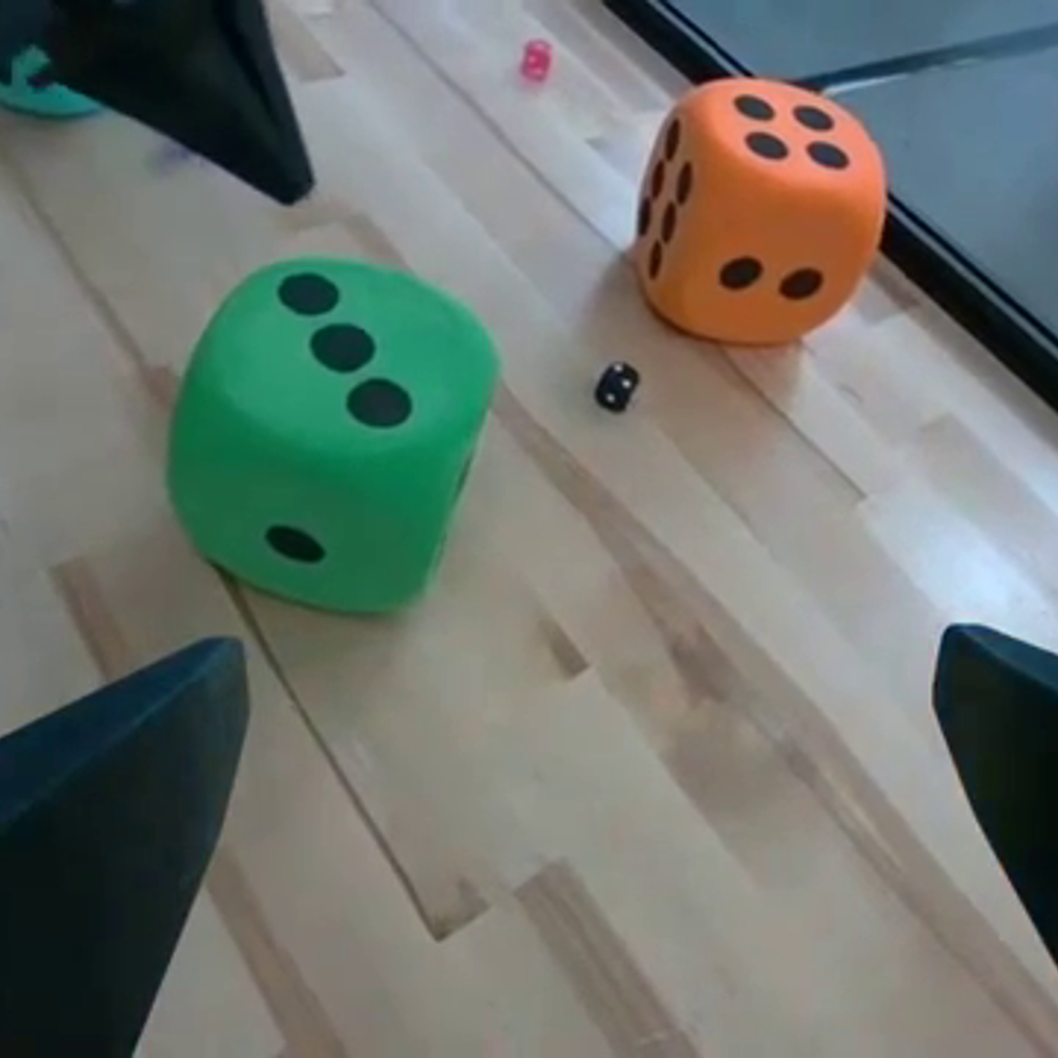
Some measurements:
Assuming the orange die seen at (765, 204) and the green die seen at (330, 439) were identical in real size, which would cover fewer pixels, the green die seen at (330, 439) or the orange die seen at (765, 204)? -> The orange die.
To shift the view from the orange die seen at (765, 204) toward the green die seen at (330, 439), should the camera pan left or right? -> Left.
Ranked by vertical place in the image, with rank 1 nearest the top edge, which of the orange die seen at (765, 204) or the green die seen at (330, 439) has the higher-numbered rank? -> The green die.
Bucketing x into two bins where bin 0 is the left half, which does the orange die seen at (765, 204) fall in, column 0 or column 1? -> Column 1.
Treated as a south-up map, would the orange die seen at (765, 204) lie to the north of the green die seen at (330, 439)? -> No.
